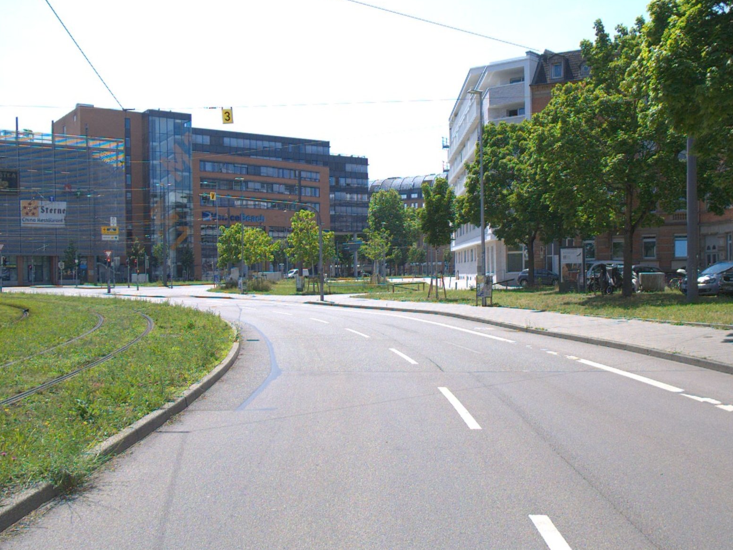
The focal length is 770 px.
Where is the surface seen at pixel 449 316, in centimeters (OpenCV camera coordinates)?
(318, 150, 2911)

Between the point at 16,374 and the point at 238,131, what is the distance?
12311 millimetres

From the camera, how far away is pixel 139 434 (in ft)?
23.2

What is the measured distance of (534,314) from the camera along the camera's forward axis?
26.7 m

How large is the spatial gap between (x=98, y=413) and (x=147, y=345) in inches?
299

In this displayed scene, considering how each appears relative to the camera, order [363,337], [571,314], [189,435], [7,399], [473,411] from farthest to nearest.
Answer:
[571,314] > [363,337] > [473,411] > [7,399] > [189,435]

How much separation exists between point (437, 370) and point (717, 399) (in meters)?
4.51

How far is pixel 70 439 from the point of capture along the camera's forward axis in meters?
5.55

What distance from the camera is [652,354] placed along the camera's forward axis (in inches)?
606

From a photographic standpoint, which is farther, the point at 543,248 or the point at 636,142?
the point at 543,248

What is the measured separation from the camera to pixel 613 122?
2987 cm

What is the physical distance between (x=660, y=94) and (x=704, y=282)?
17675mm

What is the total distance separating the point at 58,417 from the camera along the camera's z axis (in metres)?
7.07

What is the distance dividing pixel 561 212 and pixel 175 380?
1109 inches

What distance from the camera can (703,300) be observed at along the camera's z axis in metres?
25.1

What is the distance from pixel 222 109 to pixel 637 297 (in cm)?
1856

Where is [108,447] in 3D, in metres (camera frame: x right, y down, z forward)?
(-1.99, 1.27, 5.96)

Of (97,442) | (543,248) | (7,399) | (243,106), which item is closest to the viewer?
(97,442)

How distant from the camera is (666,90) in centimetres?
1339

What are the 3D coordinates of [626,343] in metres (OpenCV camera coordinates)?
(5.75, 1.43, 16.80)

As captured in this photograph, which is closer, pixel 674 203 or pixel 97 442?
pixel 97 442

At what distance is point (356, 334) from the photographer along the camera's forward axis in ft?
66.9

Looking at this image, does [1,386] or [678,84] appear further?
[678,84]
